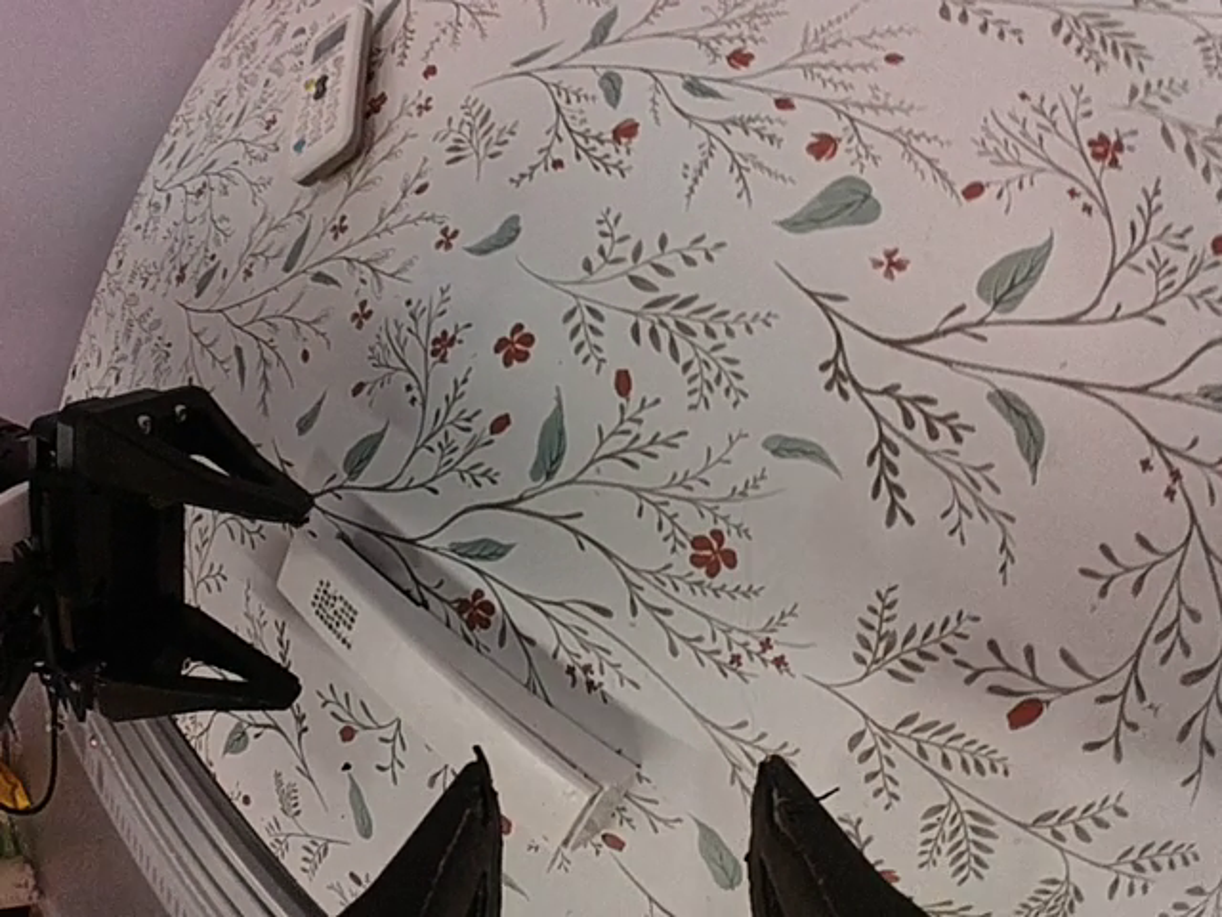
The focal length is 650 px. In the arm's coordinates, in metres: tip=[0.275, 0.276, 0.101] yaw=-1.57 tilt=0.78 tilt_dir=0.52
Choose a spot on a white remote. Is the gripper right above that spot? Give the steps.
White remote: at (325, 138)
Spot straight below the gripper: (764, 696)
Offset right in the picture ≈ -0.196 m
Offset up in the picture ≈ 0.257 m
Picture right, in the arm's axes = (cos(yaw), sin(yaw)) = (cos(-1.57), sin(-1.57)) = (0.001, -1.000)
Picture up, in the arm's axes = (-sin(yaw), cos(yaw)) = (1.000, 0.001)
Move = offset right * picture right + offset up * picture up = -0.196 * (0.001, -1.000) + 0.257 * (1.000, 0.001) = (0.257, 0.196) m
New position = tip + move = (0.275, 0.276) + (0.257, 0.196) = (0.532, 0.472) m
Distance to move = sqrt(0.257^2 + 0.196^2) = 0.323 m
Lined up (within 0.02 m)? 0.323 >= 0.02, so no
